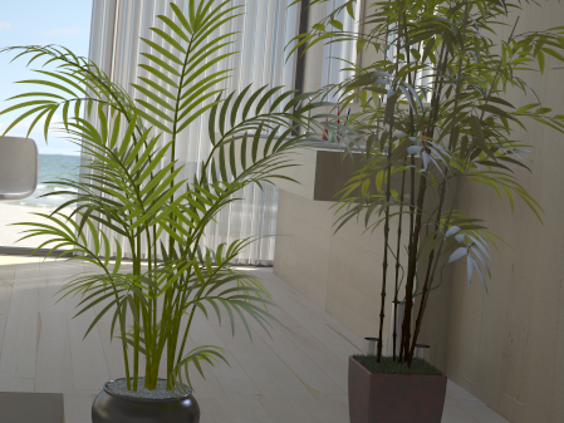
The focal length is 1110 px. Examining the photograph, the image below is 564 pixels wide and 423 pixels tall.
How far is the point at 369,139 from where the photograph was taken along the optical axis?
2.79 m

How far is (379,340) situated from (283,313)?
224 cm

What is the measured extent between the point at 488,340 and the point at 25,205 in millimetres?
13374

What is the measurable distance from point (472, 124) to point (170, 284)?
0.79 meters

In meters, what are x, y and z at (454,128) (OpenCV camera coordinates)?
(0.42, -0.20, 2.71)

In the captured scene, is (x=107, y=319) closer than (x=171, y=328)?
No

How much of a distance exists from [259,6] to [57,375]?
3.27 meters

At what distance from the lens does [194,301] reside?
2630 millimetres

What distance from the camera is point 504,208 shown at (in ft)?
11.9

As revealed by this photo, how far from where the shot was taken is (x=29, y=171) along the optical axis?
5842 millimetres

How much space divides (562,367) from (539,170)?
1.93 feet

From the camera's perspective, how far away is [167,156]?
6.29 meters

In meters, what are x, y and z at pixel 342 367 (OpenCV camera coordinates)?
(0.22, 0.56, 4.07)

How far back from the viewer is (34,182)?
581cm

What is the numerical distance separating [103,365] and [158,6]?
293 centimetres

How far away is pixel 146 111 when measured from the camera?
6.21m

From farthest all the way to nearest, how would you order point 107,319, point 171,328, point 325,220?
point 325,220
point 107,319
point 171,328

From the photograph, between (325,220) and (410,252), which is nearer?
(410,252)

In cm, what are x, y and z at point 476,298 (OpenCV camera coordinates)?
(65, 29, 380)

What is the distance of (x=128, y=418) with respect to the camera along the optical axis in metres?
2.58

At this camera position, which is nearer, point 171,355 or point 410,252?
point 171,355

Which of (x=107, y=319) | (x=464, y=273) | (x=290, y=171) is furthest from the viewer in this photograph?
(x=107, y=319)

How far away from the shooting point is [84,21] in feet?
53.1
